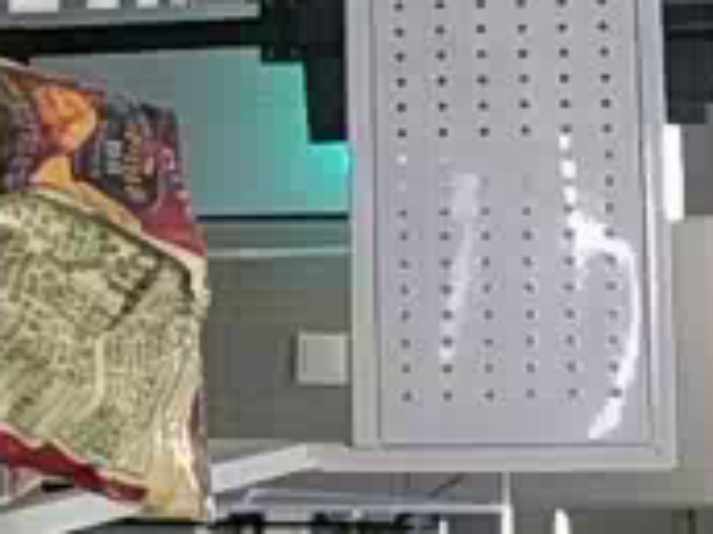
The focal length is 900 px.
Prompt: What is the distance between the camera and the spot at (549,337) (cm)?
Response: ~55.9 cm

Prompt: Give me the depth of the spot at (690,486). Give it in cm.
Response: ~223.1 cm

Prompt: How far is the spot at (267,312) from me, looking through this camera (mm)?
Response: ~2247 mm

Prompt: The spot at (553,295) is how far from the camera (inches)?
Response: ~22.1 in

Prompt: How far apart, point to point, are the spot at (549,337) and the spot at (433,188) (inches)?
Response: ~4.5 in

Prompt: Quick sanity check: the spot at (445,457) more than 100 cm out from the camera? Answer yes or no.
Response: No

